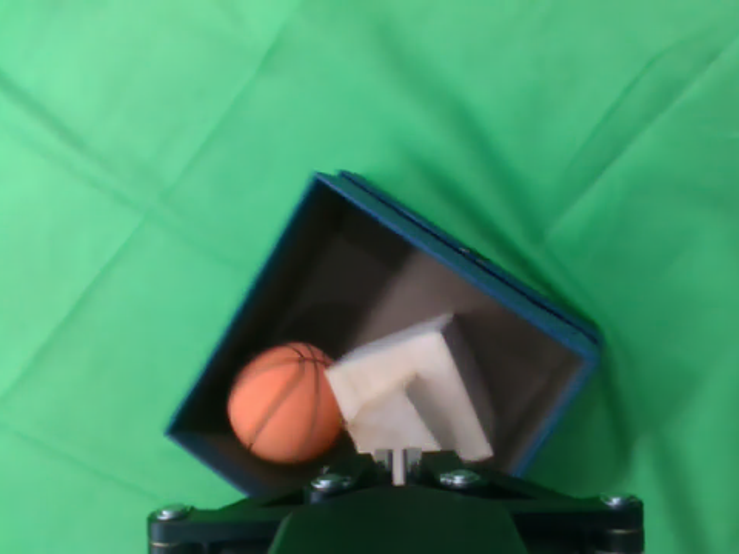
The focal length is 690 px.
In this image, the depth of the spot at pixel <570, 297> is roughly 35.6 centimetres.
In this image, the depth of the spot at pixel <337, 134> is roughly 37.9 centimetres.
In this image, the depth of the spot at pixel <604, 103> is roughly 34.6 centimetres.
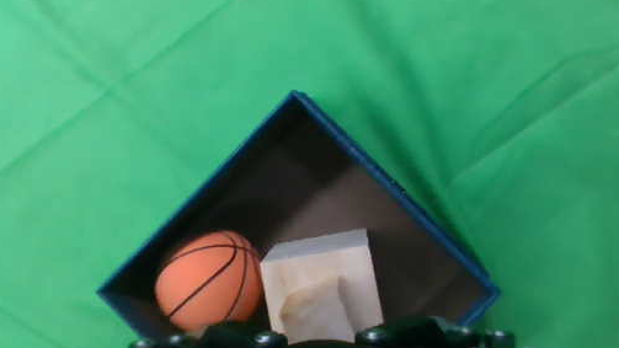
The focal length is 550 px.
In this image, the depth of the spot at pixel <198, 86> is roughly 35.4 centimetres.
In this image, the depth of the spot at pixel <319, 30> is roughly 34.8 centimetres.
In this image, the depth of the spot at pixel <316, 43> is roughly 34.8 centimetres.
